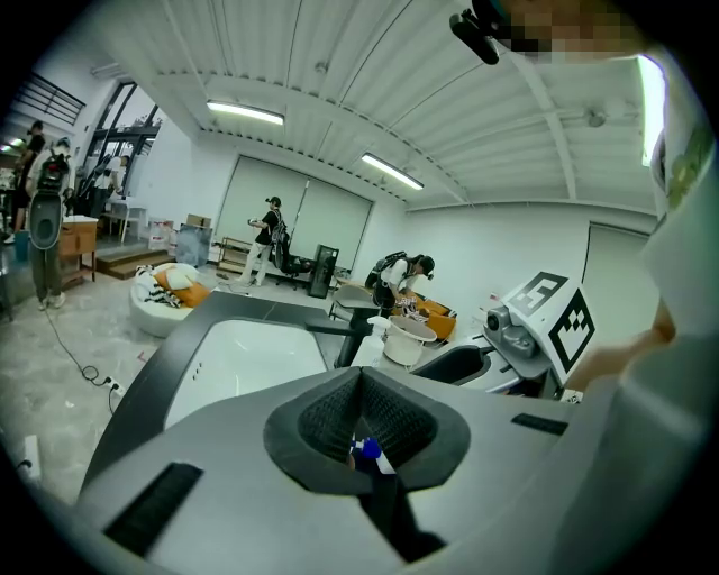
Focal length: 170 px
What depth does the camera see the spot at pixel column 460, row 280 at? (Unit: m) Number only. Answer: 3.04
Camera distance of the spot at pixel column 281, row 298? (Unit: m) Number only. Answer: 2.81
the depth at the spot at pixel column 488, row 173? (Unit: m) Number only. Answer: 2.06
depth of the spot at pixel column 266, row 263
(Unit: m) Number only. Answer: 2.99
Please report the distance between the lens and the spot at pixel column 293, row 213. (Unit: m) Number only. Answer: 3.77
Is the spot at pixel column 419, row 188 at a shallower depth than the spot at pixel column 474, row 340? Write 1 for yes and 0 for no. Answer: 0
